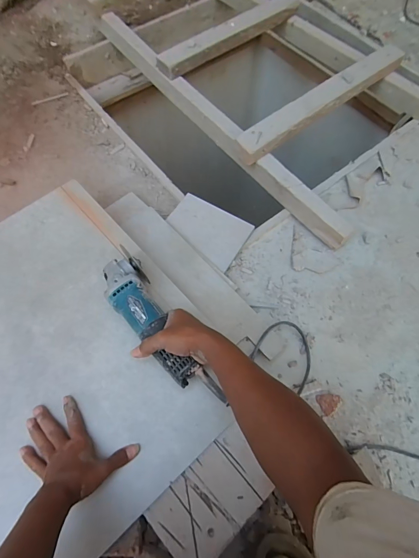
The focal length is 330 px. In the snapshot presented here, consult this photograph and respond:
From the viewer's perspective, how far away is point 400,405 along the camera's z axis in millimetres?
595

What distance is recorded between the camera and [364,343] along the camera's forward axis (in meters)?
0.647

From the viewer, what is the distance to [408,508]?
233mm

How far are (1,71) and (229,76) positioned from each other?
2.826ft

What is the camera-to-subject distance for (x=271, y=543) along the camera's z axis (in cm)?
47.6

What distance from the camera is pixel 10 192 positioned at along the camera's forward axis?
32.39 inches

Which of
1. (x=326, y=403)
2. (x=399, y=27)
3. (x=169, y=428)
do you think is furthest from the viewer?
(x=399, y=27)

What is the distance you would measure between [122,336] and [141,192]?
0.404 m

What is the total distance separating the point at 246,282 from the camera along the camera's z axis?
2.319 ft

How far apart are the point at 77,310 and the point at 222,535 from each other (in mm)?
425

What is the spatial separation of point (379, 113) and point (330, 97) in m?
0.404

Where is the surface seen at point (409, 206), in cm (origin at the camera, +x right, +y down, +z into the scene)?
(47.9, -17.3, 78.1)

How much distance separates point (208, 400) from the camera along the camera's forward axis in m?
0.529

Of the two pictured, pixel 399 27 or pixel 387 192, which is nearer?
pixel 387 192

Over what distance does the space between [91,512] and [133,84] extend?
3.858 feet

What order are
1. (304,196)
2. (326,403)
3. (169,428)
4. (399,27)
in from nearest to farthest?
(169,428) → (326,403) → (304,196) → (399,27)

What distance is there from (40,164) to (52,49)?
1.557 feet

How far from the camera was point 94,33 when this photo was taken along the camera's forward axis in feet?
3.481

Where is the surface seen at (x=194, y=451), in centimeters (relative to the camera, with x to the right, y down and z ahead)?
(-2.3, 26.7, 50.6)

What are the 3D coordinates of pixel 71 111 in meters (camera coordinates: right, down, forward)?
(-0.396, -0.482, 0.939)

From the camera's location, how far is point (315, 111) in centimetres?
77.3

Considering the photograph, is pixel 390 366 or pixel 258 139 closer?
pixel 390 366

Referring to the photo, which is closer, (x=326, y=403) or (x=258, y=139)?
(x=326, y=403)
